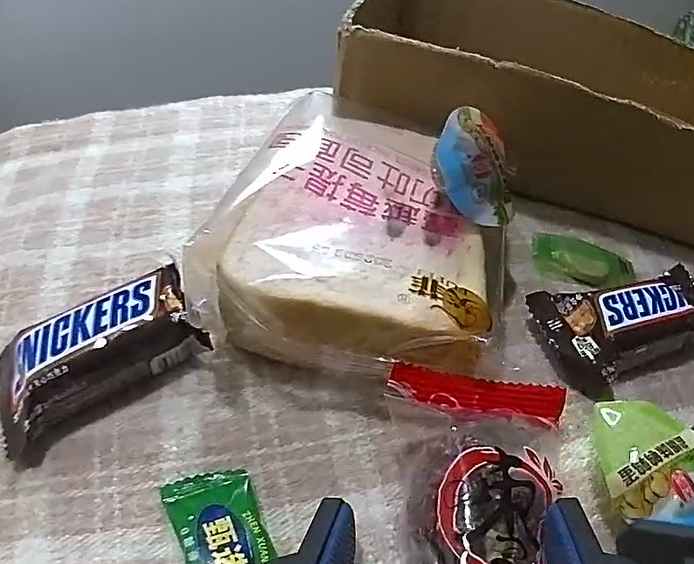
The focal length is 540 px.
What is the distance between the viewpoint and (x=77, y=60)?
59.5 cm

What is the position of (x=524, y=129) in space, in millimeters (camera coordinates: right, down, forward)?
(71, -65, 209)

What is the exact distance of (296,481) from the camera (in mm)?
138

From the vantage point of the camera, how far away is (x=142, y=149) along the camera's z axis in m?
0.247

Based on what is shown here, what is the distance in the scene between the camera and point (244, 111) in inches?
10.92

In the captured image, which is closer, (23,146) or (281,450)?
(281,450)

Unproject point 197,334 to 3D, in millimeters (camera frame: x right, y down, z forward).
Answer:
(-45, 14, 157)

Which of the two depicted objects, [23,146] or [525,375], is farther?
[23,146]

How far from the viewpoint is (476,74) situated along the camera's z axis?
19.7cm

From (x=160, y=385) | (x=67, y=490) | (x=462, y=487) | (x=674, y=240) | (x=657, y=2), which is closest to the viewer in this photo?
(x=462, y=487)

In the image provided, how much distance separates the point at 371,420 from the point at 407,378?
0.023 metres

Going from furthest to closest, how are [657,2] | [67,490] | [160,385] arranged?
1. [657,2]
2. [160,385]
3. [67,490]

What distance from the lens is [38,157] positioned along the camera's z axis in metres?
0.242

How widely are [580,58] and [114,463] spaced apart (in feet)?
1.166

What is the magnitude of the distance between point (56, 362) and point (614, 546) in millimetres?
168

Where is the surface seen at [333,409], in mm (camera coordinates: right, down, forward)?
(-4, 37, 155)

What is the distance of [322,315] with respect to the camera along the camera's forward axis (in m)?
0.142

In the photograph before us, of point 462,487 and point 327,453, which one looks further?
point 327,453

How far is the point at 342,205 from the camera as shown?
16.2cm

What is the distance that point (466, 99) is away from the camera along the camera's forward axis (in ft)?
0.676

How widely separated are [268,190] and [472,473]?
9.9 centimetres

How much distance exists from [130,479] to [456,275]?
0.361ft

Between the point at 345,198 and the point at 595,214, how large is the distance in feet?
0.439
